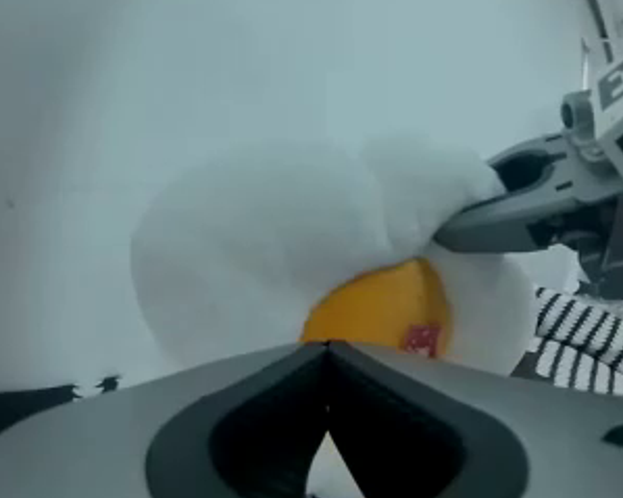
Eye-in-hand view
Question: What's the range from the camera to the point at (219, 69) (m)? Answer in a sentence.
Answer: The depth at the point at (219, 69) is 0.424 m.

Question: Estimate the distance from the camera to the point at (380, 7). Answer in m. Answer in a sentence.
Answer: The photo places the point at (380, 7) at a depth of 0.549 m.

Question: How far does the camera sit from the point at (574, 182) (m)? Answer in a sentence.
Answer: The distance from the camera to the point at (574, 182) comes out to 0.141 m.

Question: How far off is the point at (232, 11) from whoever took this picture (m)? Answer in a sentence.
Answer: Measured from the camera, the point at (232, 11) is 0.401 m away.

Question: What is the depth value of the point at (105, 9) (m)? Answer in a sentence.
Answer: The depth at the point at (105, 9) is 0.306 m.

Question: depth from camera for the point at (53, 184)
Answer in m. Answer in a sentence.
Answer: Looking through the camera, the point at (53, 184) is about 0.347 m away.

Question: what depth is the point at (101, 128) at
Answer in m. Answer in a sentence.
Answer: Relative to the camera, the point at (101, 128) sits at a depth of 0.360 m.

